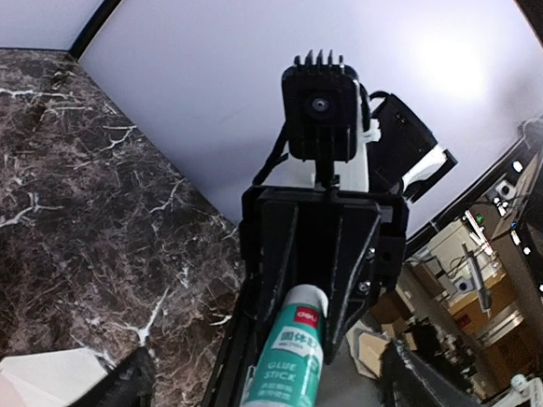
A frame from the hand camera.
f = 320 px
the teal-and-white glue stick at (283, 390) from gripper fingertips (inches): 0.4
